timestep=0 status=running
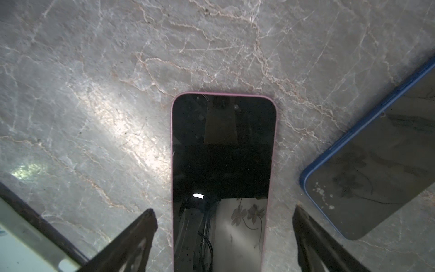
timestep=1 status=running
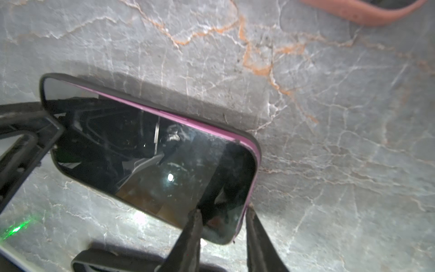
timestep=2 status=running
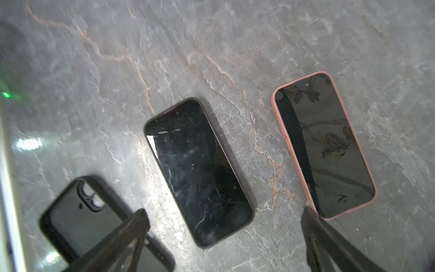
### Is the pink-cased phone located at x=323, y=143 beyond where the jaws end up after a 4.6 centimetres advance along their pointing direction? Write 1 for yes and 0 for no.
1

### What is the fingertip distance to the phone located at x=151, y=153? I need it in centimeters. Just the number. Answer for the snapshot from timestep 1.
5.7

